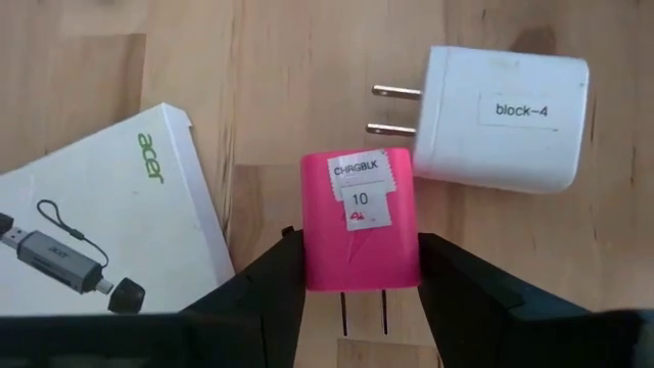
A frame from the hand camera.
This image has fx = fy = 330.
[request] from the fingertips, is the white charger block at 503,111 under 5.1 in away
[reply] yep
